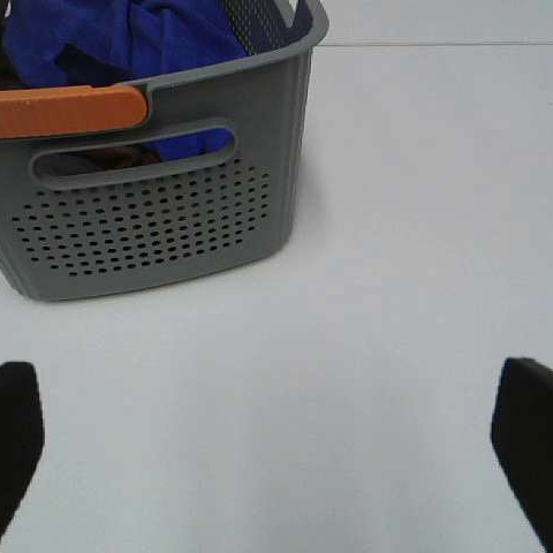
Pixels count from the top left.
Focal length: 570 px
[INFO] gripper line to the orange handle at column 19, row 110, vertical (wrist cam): up: 3.6cm
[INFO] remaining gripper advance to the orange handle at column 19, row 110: 19.7cm
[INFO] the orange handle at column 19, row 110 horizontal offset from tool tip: left: 12.3cm
